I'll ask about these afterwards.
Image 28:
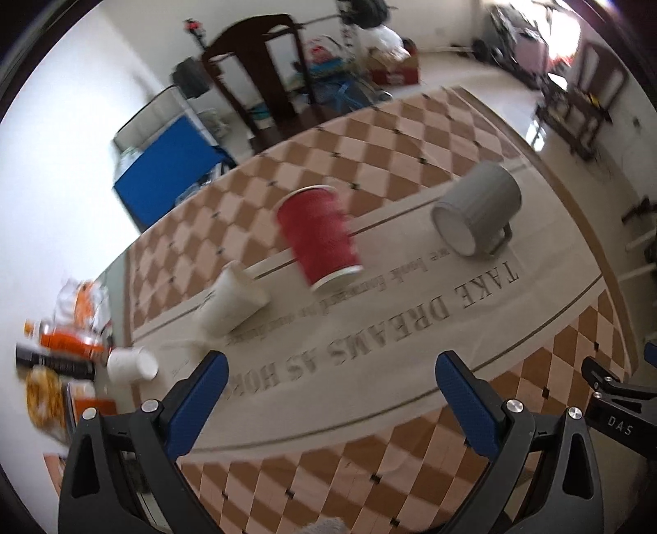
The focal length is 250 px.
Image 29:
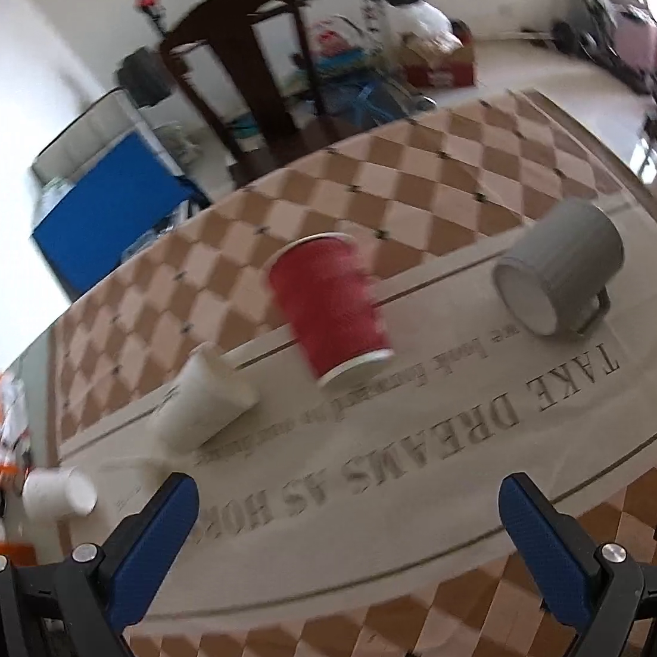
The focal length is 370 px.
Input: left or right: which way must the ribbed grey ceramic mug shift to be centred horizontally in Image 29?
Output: left
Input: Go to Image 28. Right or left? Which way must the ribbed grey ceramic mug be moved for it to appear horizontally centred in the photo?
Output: left
